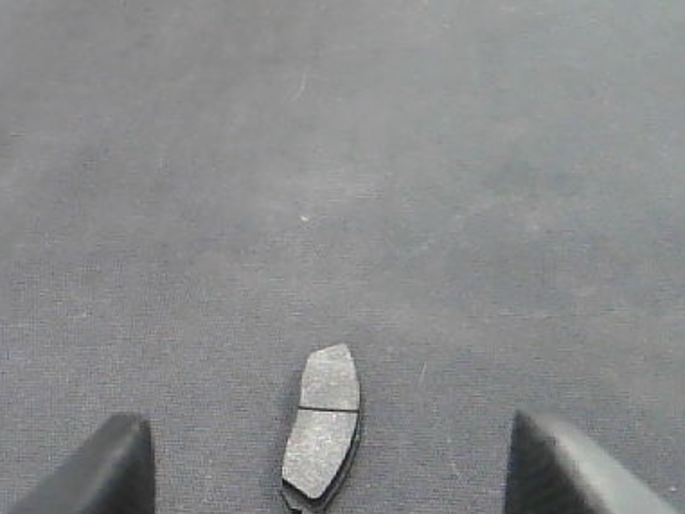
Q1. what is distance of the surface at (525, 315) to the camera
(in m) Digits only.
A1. 0.539

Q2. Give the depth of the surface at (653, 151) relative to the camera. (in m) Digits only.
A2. 0.668

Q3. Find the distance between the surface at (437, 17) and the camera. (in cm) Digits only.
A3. 84.3

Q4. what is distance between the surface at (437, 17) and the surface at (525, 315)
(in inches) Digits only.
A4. 15.9

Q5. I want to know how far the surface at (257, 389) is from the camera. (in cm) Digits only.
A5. 49.9

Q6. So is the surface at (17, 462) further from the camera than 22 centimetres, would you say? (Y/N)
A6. Y

